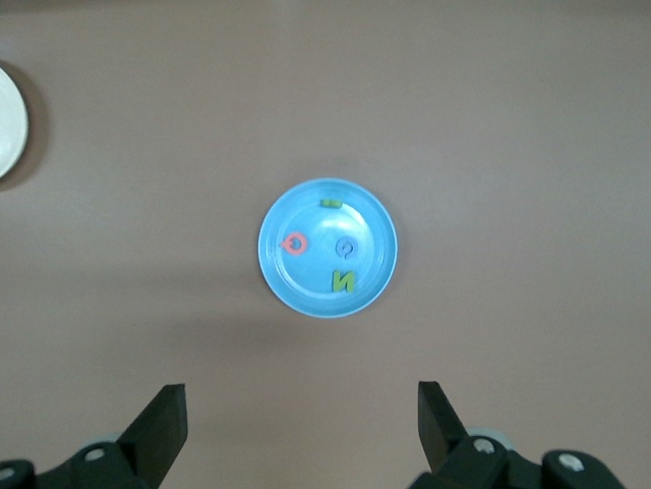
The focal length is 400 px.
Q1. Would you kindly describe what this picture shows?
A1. A gripper's camera looks down at a plain beige-grey surface where a round dish holds a few small coloured pieces, with part of a white round object at the left edge.

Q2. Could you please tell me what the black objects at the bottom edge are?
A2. The gripper's fingers

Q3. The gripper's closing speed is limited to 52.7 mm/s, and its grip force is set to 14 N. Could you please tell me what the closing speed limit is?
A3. 52.7 mm/s

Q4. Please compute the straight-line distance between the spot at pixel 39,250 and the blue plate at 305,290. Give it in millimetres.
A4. 410mm

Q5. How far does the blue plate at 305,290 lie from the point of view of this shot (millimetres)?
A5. 578mm

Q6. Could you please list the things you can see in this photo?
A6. There is a blue plate with small colourful letter-like pieces on it, part of a white round object, and two black gripper fingers on a plain surface.

